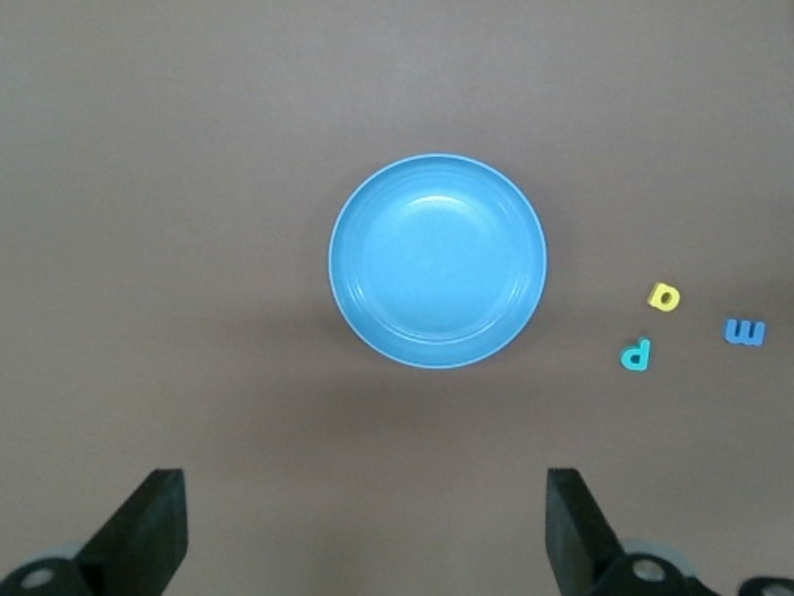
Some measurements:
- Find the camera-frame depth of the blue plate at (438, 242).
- 57.1 centimeters
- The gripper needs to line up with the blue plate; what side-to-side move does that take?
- right: 4.0 centimeters
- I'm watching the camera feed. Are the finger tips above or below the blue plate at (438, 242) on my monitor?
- below
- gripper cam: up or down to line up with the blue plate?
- up
